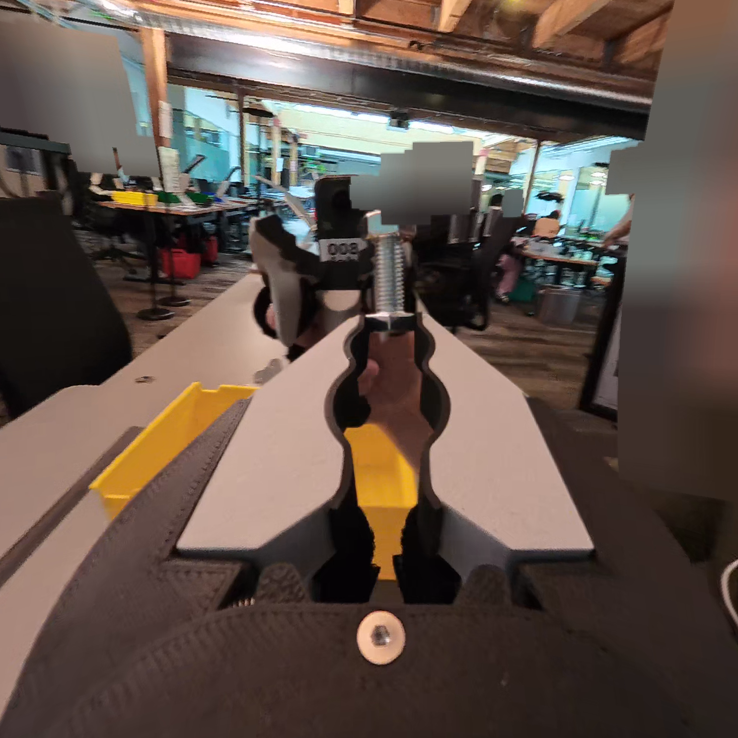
Point column 460, row 398 from the upright bolt @ column 389, row 277, distance? Report lengths in cm. Round it. -> 5
Based on this photo, what's the distance between point column 606, row 397 and point column 470, row 318? Report lengths in cm. Round it. -> 152
At what distance from the camera does point column 197, row 159 appear? Report lengths in cm. Round it. -> 428
From the camera's point of view, which is nearer: the upright bolt @ column 389, row 277 or point column 609, row 329? -> upright bolt @ column 389, row 277
Need the farther of point column 322, row 29 and point column 460, row 398 from the camera. -> point column 322, row 29
Find which of point column 470, row 318 and point column 355, row 450 lies farther from the camera. -> point column 470, row 318
